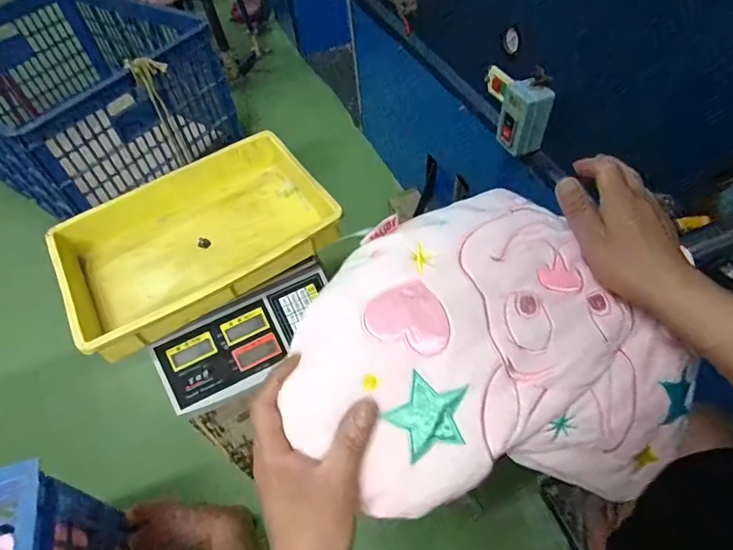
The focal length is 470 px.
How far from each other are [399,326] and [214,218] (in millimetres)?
492

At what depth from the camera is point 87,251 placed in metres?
0.699

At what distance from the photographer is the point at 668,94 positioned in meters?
0.532

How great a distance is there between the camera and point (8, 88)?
5.771 feet

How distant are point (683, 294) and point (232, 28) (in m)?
2.078

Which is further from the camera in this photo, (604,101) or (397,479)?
(604,101)

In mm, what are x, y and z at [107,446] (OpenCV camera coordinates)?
(-1198, 795, 2149)

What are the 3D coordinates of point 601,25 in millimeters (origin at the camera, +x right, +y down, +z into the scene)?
(294, -312, 582)

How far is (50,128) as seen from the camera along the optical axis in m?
1.161

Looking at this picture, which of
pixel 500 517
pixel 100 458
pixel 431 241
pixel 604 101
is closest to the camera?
pixel 431 241

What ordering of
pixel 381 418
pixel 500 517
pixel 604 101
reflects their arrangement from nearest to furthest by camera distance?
pixel 381 418 → pixel 604 101 → pixel 500 517

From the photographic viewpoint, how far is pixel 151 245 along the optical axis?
2.398 feet

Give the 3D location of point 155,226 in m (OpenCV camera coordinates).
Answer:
(-0.335, -0.077, 0.740)

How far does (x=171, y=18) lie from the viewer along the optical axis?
5.055ft

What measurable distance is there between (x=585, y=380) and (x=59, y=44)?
227.0 centimetres

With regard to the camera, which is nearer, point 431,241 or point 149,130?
point 431,241

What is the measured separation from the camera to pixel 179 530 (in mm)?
877

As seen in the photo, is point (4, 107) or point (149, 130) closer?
point (149, 130)

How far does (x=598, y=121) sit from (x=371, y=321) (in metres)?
0.499

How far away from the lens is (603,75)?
606mm

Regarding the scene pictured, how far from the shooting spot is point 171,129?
143.1 cm

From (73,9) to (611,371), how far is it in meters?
2.238

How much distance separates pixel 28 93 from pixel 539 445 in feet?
7.258
